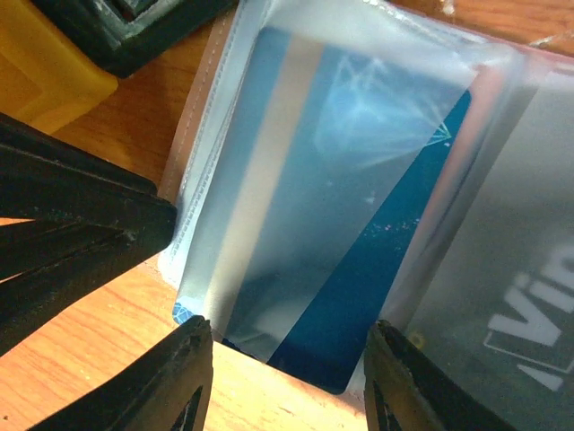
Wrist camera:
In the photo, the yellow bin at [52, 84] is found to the left of the gripper.
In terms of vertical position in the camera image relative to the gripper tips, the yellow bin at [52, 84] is further up.
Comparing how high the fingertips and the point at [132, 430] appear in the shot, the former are higher.
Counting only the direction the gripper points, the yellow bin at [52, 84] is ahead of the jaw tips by 1 in.
